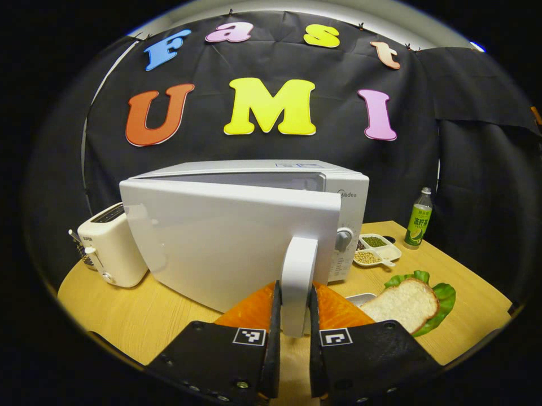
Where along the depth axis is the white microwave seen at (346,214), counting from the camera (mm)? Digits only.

254

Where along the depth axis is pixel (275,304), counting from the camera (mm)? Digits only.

101

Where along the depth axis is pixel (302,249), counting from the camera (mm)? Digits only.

127

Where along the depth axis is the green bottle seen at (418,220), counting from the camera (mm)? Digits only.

365

